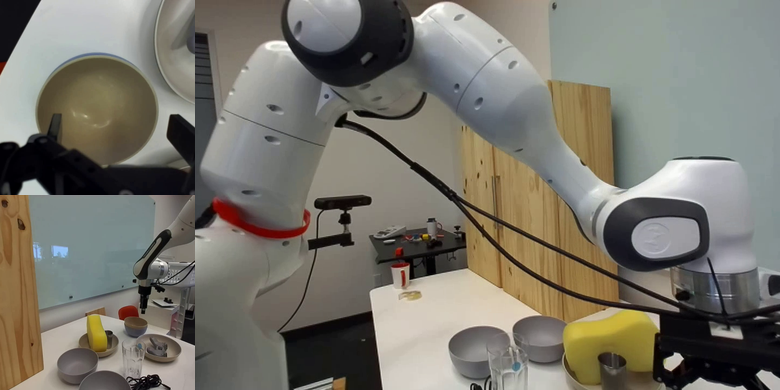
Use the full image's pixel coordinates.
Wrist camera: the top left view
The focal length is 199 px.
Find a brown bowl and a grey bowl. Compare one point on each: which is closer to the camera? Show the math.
Brown bowl: at (99, 92), depth ~ 30.2 cm
Grey bowl: at (94, 56), depth ~ 22.2 cm
Comparison: 22.2 < 30.2
Closer: grey bowl
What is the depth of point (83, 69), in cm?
26.7
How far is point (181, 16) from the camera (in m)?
0.273
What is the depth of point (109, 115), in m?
0.309
